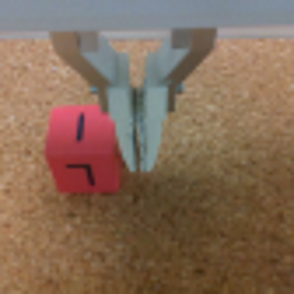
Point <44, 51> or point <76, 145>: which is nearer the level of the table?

point <44, 51>

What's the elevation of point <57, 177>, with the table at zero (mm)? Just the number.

16

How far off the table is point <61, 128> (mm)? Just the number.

35

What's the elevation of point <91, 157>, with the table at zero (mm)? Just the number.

31

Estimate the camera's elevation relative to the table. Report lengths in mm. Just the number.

177

